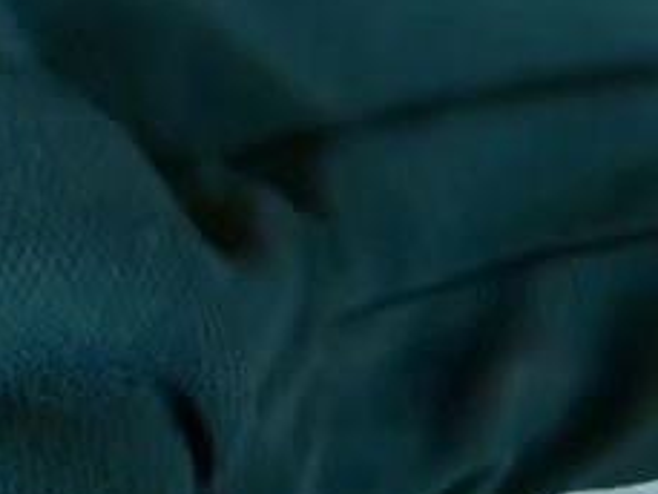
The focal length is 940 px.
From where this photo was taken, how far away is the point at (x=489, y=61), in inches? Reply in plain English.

Along the camera's viewing axis, the point at (x=489, y=61) is 8.0 inches out.

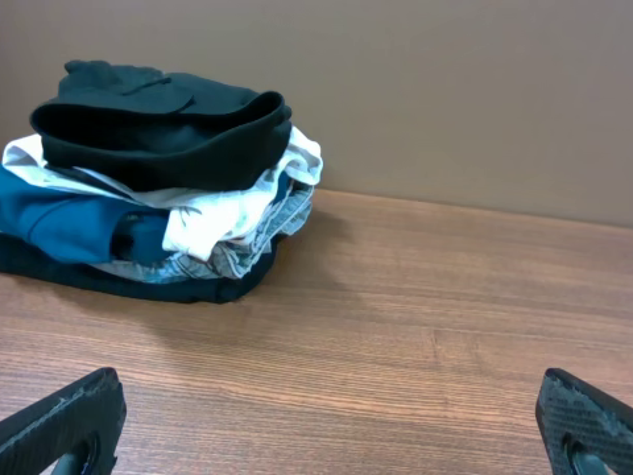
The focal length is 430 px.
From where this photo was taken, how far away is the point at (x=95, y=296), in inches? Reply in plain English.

Along the camera's viewing axis, the point at (x=95, y=296) is 14.9 inches out.

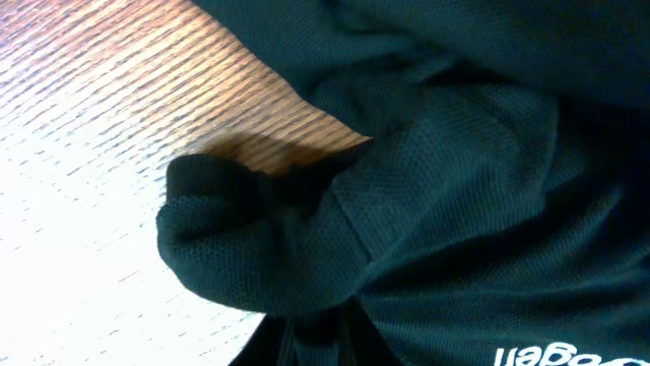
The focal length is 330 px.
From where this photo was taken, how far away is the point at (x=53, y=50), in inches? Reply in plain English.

Along the camera's viewing axis, the point at (x=53, y=50) is 3.3 inches out.

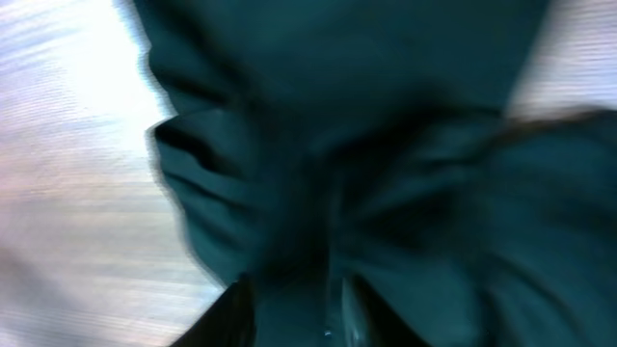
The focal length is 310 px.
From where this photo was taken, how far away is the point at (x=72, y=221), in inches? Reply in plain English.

Along the camera's viewing axis, the point at (x=72, y=221) is 10.4 inches out.

